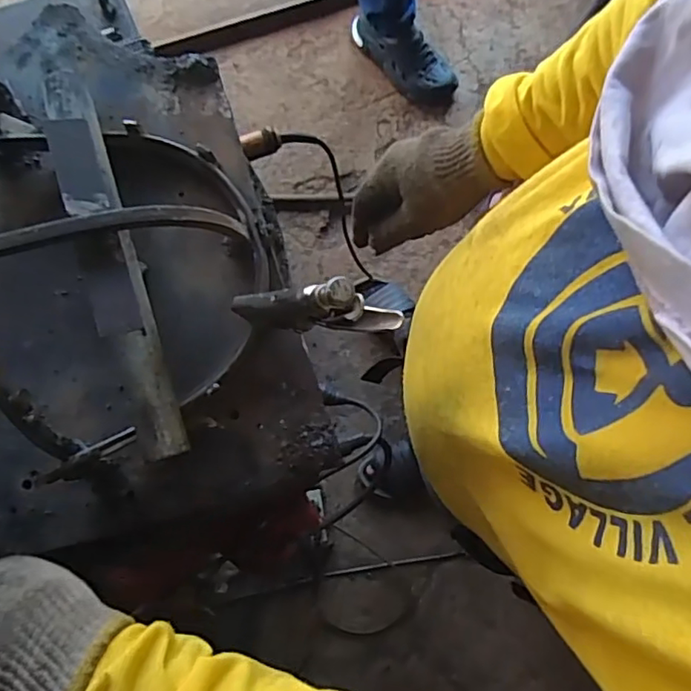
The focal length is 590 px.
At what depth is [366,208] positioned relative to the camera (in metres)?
0.538

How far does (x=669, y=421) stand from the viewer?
0.197 m

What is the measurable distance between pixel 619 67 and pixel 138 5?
4.907 feet

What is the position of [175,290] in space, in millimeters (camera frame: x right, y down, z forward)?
(-131, -42, 463)

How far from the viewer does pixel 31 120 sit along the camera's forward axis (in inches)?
18.97

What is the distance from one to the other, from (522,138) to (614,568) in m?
0.324

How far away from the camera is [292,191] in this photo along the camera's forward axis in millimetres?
1361

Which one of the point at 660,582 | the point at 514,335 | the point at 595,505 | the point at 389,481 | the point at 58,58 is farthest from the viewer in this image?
the point at 389,481

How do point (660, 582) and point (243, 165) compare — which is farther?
point (243, 165)

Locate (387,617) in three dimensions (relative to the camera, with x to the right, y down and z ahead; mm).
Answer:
(88, 568, 1208)

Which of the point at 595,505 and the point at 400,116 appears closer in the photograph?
the point at 595,505

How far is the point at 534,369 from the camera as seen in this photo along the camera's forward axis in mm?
269

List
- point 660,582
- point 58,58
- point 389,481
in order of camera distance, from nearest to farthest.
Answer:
point 660,582, point 58,58, point 389,481

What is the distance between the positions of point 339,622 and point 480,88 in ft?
4.057

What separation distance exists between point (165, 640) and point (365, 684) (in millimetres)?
1046

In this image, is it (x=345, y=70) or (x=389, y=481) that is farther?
(x=345, y=70)

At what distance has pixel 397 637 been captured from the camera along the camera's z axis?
47.39 inches

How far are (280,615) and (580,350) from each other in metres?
1.111

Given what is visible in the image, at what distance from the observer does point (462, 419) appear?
0.305 meters

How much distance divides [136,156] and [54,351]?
16.3cm

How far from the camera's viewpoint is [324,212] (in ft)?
4.428

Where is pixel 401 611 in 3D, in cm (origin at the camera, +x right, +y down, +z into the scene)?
(11.6, 55.8, 121.2)

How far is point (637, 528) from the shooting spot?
0.204 m
